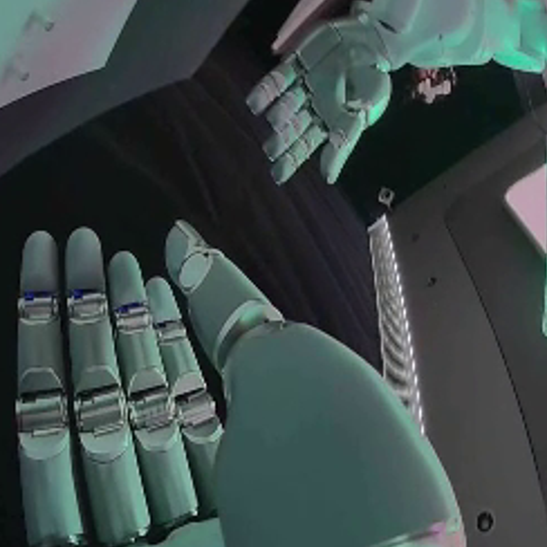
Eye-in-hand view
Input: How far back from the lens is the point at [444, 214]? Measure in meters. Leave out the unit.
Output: 2.401
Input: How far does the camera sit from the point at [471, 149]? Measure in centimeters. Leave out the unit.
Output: 268.0
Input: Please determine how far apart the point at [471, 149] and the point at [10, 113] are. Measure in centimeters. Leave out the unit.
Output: 347.2
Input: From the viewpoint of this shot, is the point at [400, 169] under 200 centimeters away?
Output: nope
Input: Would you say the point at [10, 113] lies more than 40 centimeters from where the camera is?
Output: nope
